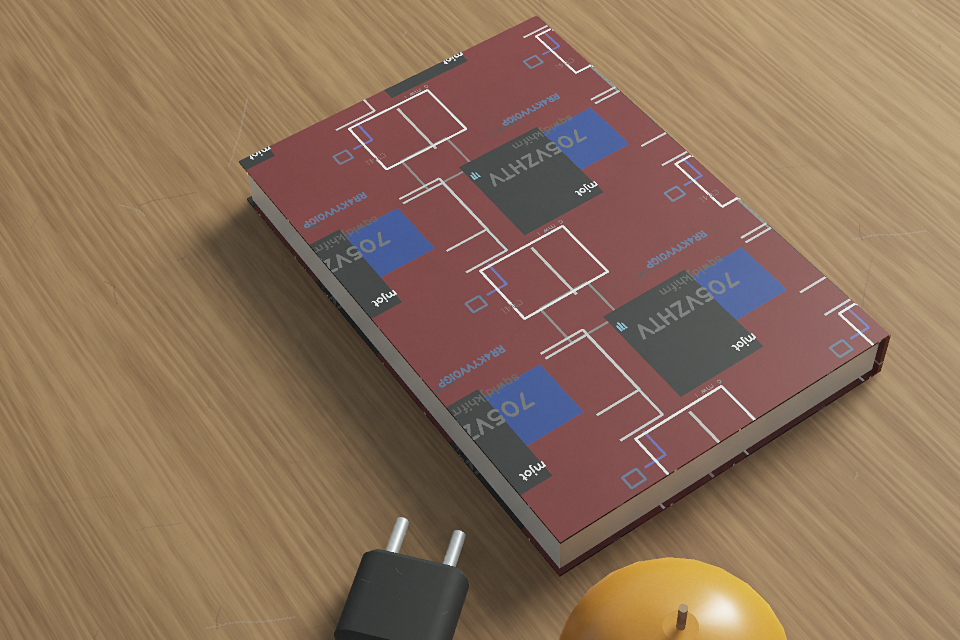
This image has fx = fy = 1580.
Please report the distance between the lens and the book at column 560, row 286.
Answer:
55.0 centimetres.
How far from the camera would you say the plug at column 404, row 594 is?
Answer:
48.3 centimetres.
The surface at column 712, row 537 — depth?
Answer:
51.0 centimetres.
Quick one: the surface at column 336, row 137 or the surface at column 959, row 573, which is farther out from the camera?
Answer:
The surface at column 336, row 137.
Answer this for the image: the surface at column 730, row 575 closer to the camera than the surface at column 741, row 334?
Answer:
Yes.
Depth estimate for the surface at column 385, row 557, please.
Answer:
49.1 centimetres.
Between the plug at column 404, row 594 and the book at column 560, row 286, what's the distance?
Answer:
12.7 centimetres.
